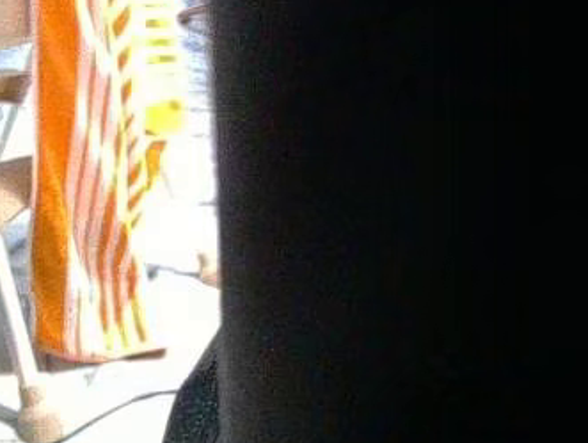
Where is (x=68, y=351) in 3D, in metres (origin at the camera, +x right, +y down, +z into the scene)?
(-0.380, 0.217, 1.219)

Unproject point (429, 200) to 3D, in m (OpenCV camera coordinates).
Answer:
(0.011, -0.002, 0.058)

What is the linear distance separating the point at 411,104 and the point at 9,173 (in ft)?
3.600

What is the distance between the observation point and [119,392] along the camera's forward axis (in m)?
1.204

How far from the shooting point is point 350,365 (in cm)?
6.5

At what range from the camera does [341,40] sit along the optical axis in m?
0.056

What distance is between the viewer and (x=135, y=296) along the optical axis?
1.282m

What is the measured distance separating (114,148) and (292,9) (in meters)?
1.099

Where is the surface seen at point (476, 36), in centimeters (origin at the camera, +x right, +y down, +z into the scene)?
(1.4, -1.4, 5.5)

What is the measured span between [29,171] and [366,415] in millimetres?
1100

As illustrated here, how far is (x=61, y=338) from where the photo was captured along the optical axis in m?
1.210

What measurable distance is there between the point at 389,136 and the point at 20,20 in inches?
42.58

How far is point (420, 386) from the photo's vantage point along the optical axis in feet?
0.212

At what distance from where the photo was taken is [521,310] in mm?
61

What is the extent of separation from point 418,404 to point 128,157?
114.2cm

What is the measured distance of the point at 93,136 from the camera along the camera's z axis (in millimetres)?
1077

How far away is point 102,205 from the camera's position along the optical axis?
3.757 feet
